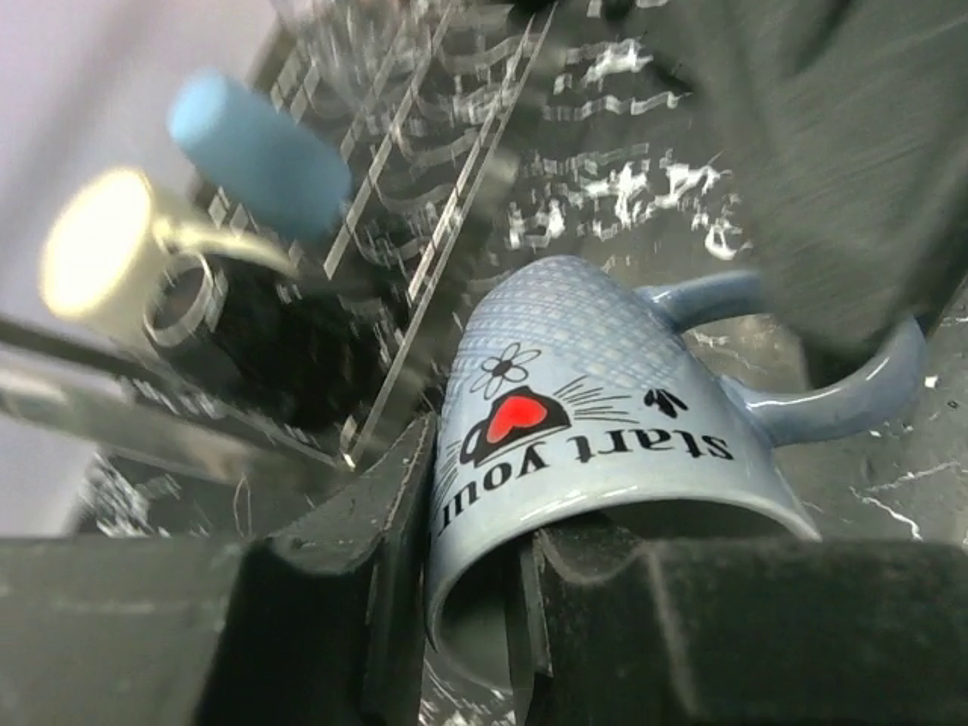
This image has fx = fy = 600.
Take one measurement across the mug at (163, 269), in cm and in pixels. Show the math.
Physical size ≈ 10.3 cm
Opposite edges: (121, 345), (197, 209)
Size in the image = √((197 − 121)² + (345 − 209)²) = 156 px
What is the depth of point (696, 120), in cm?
37.0
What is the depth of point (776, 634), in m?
0.030
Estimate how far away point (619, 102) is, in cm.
40.1
